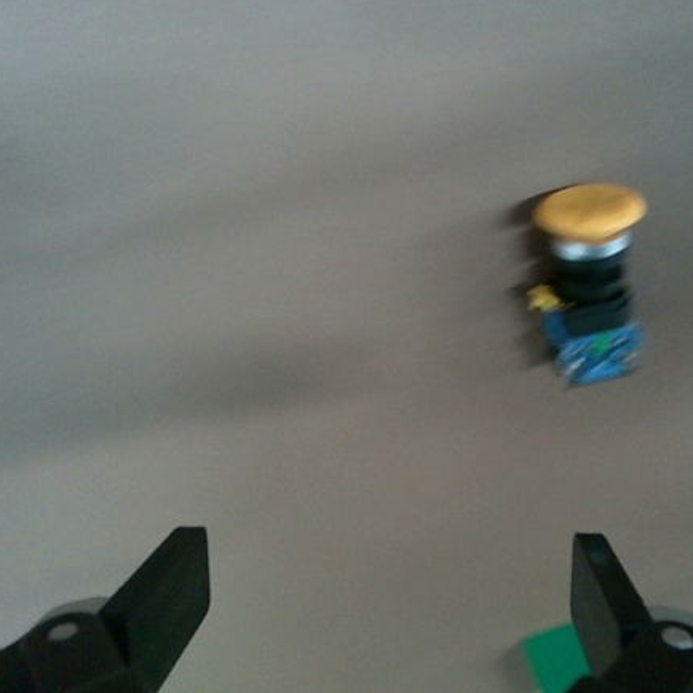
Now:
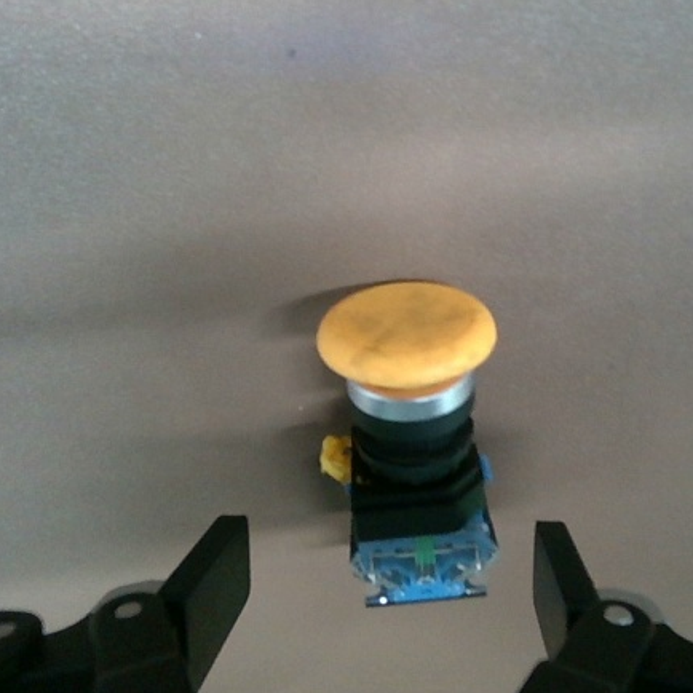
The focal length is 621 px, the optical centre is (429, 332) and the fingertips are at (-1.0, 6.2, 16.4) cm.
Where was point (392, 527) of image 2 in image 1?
[579, 330]
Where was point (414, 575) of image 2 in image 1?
[594, 361]
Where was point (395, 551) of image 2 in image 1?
[581, 346]
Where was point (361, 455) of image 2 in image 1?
[559, 287]
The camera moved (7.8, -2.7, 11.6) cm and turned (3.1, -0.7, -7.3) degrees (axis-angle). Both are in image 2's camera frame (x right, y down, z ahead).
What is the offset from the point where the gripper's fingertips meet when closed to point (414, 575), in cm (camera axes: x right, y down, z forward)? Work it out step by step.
In image 1: (594, 361)
Lens distortion: small
Corrected for the turn = (594, 361) rotated by (-3.1, 0.7, 7.3) degrees = (596, 416)
Parallax in x = 596 - 414 = 182 px
Pixels from centre = 596 - 429 = 167 px
Depth = (focal length * move right - pixels from centre * move ahead) / parallax = (621 * 7.8 - 167 * 11.6) / 182 = (4843.8 - 1937.2) / 182 = 2906.6 / 182 = 16.0 cm
Right of the camera = (x - centre x) * depth / focal length = (414 - 429) * 16.0 / 621 = -0.4 cm
Down from the camera = (y - centre y) * depth / focal length = (575 - 332) * 16.0 / 621 = 6.3 cm
From the fingertips = (right, down, depth) - fingertips = (-0.4, 6.3, 16.0) - (-1.0, 6.2, 16.4) = (0.6, 0.1, -0.4) cm
Between the fingers? yes
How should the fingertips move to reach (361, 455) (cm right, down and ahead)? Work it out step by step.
In image 1: (559, 287)
Lens distortion: small
Corrected for the turn = (559, 287) rotated by (-3.1, 0.7, 7.3) degrees = (569, 338)
Parallax in x = 569 - 361 = 208 px
Pixels from centre = 569 - 429 = 140 px
Depth = (focal length * move right - pixels from centre * move ahead) / parallax = (621 * 7.8 - 140 * 11.6) / 208 = (4843.8 - 1624) / 208 = 3219.8 / 208 = 15.5 cm
Right of the camera = (x - centre x) * depth / focal length = (361 - 429) * 15.5 / 621 = -1.7 cm
Down from the camera = (y - centre y) * depth / focal length = (455 - 332) * 15.5 / 621 = 3.1 cm
From the fingertips = (right, down, depth) - fingertips = (-1.7, 3.1, 15.5) - (-1.0, 6.2, 16.4) = (-0.7, -3.1, -0.9) cm
Between the fingers? no
